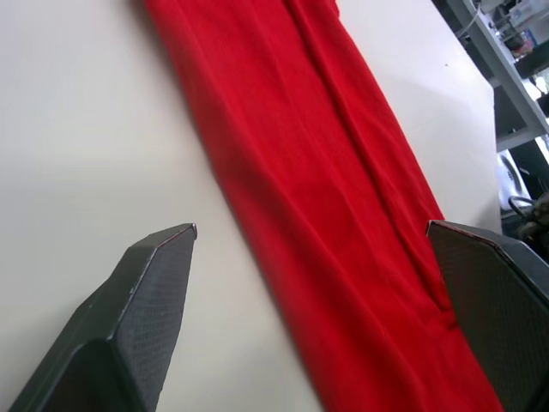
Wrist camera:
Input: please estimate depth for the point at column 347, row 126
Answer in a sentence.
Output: The scene depth at the point at column 347, row 126 is 245 mm.
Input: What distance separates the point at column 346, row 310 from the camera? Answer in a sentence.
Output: From the viewpoint of this photo, the point at column 346, row 310 is 156 mm away.
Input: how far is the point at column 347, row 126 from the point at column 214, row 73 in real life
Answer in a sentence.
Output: The segment joining the point at column 214, row 73 and the point at column 347, row 126 has a length of 112 mm.
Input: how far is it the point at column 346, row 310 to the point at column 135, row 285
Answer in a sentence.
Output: As the crow flies, the point at column 346, row 310 to the point at column 135, row 285 is 115 mm.
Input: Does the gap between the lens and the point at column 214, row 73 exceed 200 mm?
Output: no
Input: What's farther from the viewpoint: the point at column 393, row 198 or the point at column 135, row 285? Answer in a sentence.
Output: Out of the point at column 393, row 198 and the point at column 135, row 285, the one further from the camera is the point at column 393, row 198.
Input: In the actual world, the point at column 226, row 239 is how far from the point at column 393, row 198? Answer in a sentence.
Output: The point at column 226, row 239 and the point at column 393, row 198 sit about 140 mm from each other.
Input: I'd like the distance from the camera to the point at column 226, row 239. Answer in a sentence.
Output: From the viewpoint of this photo, the point at column 226, row 239 is 148 mm away.
